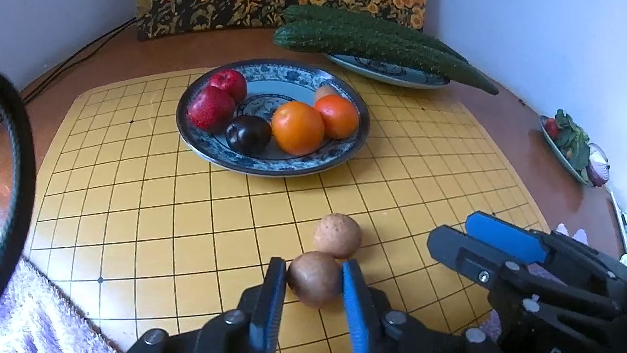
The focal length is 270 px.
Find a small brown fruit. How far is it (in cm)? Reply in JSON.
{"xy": [313, 276], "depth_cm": 11.0}
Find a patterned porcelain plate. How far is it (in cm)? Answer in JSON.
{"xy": [275, 82], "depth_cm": 22.9}
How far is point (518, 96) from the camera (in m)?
0.415
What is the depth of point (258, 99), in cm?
21.0
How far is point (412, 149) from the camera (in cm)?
21.2
